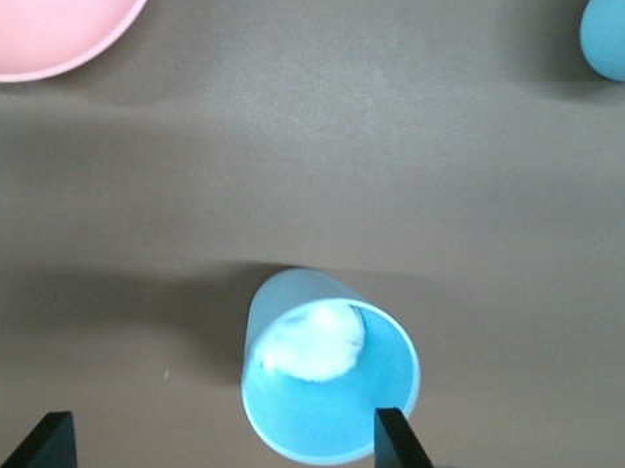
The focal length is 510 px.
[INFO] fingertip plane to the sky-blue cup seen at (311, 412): 8.0 centimetres.
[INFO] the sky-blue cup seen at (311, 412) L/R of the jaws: Right.
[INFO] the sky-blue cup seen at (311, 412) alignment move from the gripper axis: 3.7 centimetres to the right and 3.8 centimetres down.
